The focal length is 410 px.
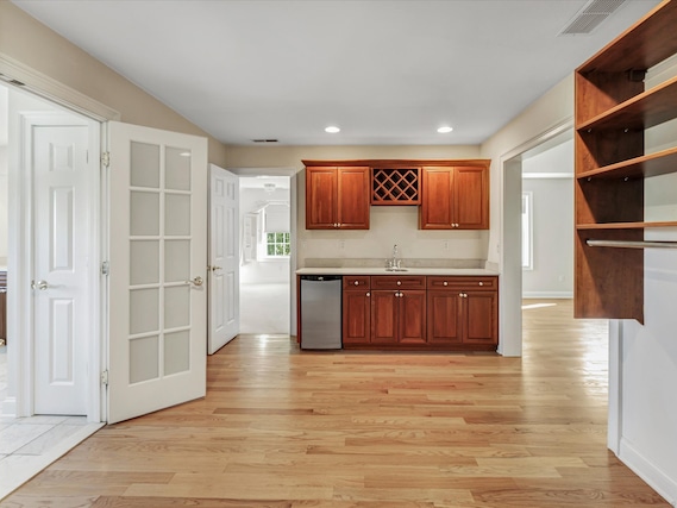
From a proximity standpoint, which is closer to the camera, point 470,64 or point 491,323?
point 470,64

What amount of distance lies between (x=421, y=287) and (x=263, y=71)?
2750 millimetres

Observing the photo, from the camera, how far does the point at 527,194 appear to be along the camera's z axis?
8.41 m

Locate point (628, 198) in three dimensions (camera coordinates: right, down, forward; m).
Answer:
(1.47, -0.28, 2.00)

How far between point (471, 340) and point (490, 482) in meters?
2.54

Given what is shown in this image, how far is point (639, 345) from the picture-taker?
214cm

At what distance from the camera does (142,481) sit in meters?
2.18

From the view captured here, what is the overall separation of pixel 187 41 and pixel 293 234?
295 centimetres

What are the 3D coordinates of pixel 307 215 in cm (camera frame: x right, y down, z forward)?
(-37, -47, 502)

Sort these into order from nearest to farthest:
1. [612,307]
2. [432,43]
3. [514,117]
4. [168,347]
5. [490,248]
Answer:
[612,307] → [432,43] → [168,347] → [514,117] → [490,248]

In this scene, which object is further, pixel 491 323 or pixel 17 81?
pixel 491 323

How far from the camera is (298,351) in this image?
15.2ft

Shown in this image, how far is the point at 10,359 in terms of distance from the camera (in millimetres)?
2894

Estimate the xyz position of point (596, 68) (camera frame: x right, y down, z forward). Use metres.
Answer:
(1.24, -0.89, 1.91)

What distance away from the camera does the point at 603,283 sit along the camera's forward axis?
2.05 meters

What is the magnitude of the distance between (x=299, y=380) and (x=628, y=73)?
320 centimetres

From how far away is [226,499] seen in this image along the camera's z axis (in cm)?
201

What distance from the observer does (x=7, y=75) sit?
2.12 meters

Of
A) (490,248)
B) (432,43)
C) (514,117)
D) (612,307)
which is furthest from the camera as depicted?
(490,248)

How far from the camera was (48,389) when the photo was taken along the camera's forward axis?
300 cm

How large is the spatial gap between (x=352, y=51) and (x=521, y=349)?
11.6 ft

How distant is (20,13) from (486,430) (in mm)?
3597

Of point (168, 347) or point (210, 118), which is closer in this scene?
point (168, 347)
